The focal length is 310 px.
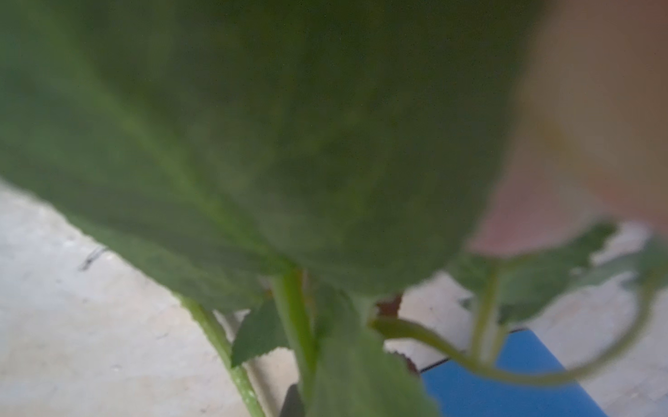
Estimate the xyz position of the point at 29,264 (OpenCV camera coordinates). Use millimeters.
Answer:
(-65, 11, 58)

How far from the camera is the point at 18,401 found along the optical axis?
0.073 metres

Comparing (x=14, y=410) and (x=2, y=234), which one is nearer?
(x=2, y=234)

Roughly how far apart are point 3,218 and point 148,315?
0.123ft

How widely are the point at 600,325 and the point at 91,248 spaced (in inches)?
10.49

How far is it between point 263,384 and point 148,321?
0.169ft

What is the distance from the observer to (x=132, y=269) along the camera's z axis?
68 mm

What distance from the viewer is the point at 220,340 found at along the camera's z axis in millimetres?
88

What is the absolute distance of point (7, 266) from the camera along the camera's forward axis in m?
0.056

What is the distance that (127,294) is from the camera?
2.79 inches

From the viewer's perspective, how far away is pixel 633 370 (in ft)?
1.017

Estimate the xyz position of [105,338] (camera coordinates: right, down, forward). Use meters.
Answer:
(-0.061, 0.032, 0.074)

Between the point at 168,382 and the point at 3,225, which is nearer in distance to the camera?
the point at 3,225

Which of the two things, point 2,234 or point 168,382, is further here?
point 168,382

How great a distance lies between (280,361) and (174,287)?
5.8 centimetres

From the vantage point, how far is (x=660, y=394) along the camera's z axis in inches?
16.55

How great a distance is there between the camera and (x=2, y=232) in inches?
2.09

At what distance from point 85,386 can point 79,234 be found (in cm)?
5.0

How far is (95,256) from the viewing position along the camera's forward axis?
6.3 centimetres

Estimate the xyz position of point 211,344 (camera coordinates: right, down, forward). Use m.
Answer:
(-0.037, 0.039, 0.089)

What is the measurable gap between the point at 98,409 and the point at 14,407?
0.020m
